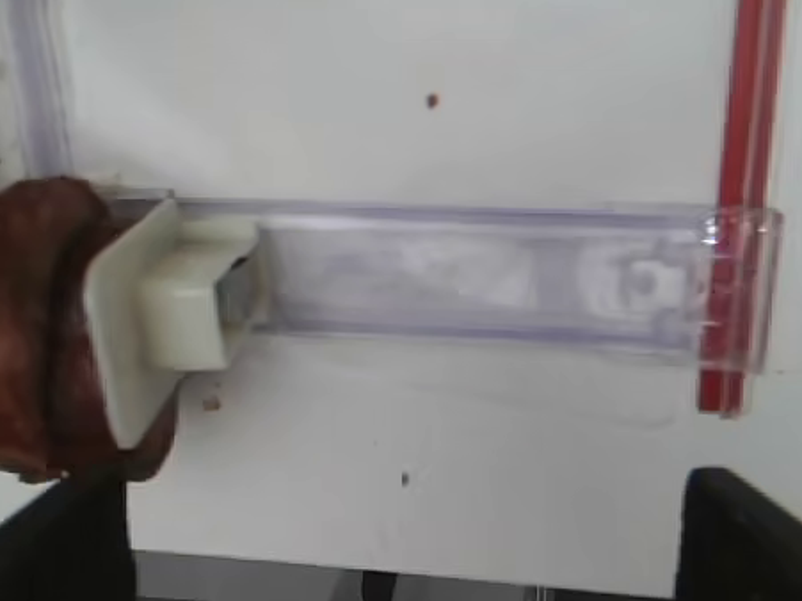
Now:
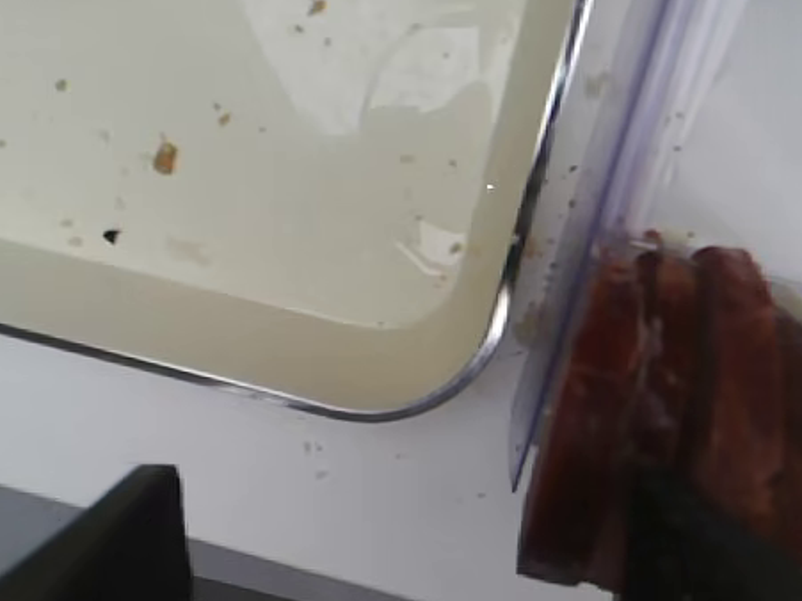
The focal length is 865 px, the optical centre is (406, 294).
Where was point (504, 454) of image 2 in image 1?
hidden
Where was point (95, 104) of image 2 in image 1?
out of view
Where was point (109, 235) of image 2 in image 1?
out of view
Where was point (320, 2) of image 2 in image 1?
out of view
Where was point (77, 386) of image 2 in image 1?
out of view
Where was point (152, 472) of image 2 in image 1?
on the gripper
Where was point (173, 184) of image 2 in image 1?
out of view
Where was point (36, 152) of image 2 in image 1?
out of view
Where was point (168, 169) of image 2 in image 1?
out of view
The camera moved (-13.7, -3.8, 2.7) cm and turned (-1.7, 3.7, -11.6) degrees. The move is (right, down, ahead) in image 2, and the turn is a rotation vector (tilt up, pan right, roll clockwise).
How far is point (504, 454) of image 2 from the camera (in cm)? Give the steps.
Match in image 1: hidden, so can't triangulate
Depth ≈ 20.5 cm
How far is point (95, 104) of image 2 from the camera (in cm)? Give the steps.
Match in image 1: out of view, so can't triangulate
Depth ≈ 18.8 cm
